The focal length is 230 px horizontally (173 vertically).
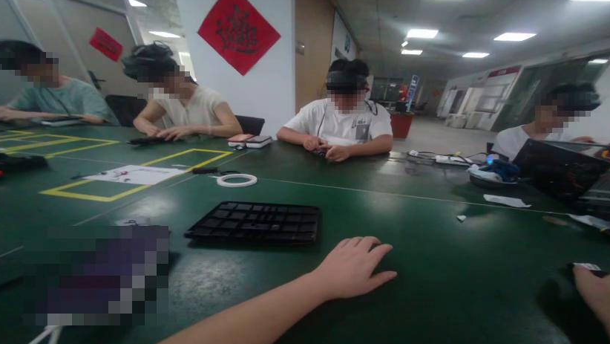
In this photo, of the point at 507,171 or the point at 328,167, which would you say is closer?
the point at 507,171

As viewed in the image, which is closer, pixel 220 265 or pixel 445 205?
pixel 220 265

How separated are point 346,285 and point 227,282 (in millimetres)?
173

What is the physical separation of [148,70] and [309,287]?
1459 mm

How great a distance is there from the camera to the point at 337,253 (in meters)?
0.32

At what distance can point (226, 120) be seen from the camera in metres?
1.44

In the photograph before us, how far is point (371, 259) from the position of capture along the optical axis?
0.981 ft

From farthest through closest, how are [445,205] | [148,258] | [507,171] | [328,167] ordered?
[328,167], [507,171], [445,205], [148,258]

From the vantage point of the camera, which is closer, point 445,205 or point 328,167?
point 445,205

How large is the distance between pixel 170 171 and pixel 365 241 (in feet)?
2.40

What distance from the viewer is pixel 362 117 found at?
1268 mm

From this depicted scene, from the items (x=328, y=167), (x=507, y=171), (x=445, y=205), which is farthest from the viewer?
(x=328, y=167)

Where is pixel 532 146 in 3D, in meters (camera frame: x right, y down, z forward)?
(0.901, -0.136, 0.842)

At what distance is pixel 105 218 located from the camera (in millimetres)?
465

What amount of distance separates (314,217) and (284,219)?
63 millimetres

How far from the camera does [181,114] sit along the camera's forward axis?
1.53m

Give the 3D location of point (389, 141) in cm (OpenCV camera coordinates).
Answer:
(41.7, -19.3, 112.9)

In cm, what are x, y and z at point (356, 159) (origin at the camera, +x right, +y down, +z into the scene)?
(25.4, -8.1, 112.9)

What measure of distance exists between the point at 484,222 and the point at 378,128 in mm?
862

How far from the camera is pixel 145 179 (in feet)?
2.44

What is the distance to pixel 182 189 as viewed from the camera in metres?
0.67

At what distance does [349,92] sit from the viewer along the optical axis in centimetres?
119.4

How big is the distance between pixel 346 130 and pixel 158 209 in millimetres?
1015
